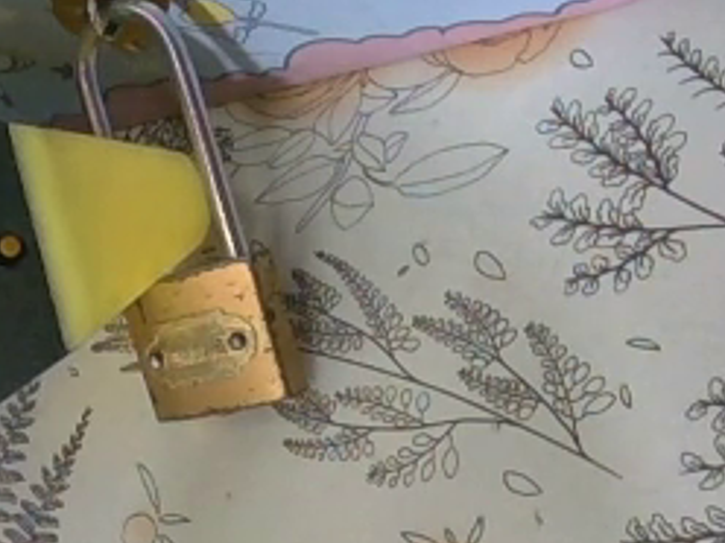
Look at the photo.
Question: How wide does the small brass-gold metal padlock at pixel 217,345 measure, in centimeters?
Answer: In reality, the small brass-gold metal padlock at pixel 217,345 is 2.7 centimeters wide.

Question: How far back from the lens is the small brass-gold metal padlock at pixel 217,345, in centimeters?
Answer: The small brass-gold metal padlock at pixel 217,345 appears at a camera distance of 20.2 centimeters.

